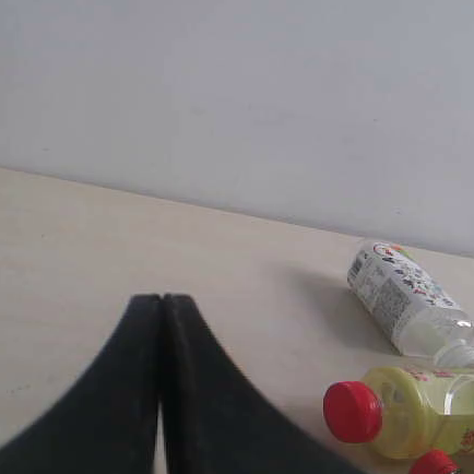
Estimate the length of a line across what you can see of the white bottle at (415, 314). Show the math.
Real size ≈ 6.6 cm
Edges: (391, 338), (442, 289)
Apparent size = sqrt((442 - 391)^2 + (338 - 289)^2) = 71 px
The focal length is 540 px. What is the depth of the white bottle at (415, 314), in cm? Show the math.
Depth = focal length * real size / apparent size = 540 * 6.6 / 71 = 50.2 cm
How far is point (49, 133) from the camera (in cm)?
67.6
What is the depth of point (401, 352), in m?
0.508
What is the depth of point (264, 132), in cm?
69.4
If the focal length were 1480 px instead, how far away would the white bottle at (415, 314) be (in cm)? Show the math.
Depth = focal length * real size / apparent size = 1480 * 6.6 / 71 = 137.6 cm
